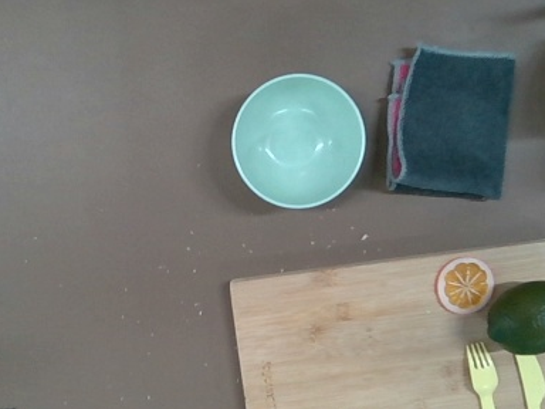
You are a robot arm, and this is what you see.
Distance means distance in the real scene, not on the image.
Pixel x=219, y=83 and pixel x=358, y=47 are 13.9 centimeters apart.
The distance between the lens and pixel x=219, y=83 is 54.2 centimeters.
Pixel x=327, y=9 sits 54.4 centimeters from the camera.
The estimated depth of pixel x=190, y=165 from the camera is 54.7 centimeters.
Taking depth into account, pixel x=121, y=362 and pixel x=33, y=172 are 21.7 centimeters apart.
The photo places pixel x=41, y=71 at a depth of 52.8 centimeters.
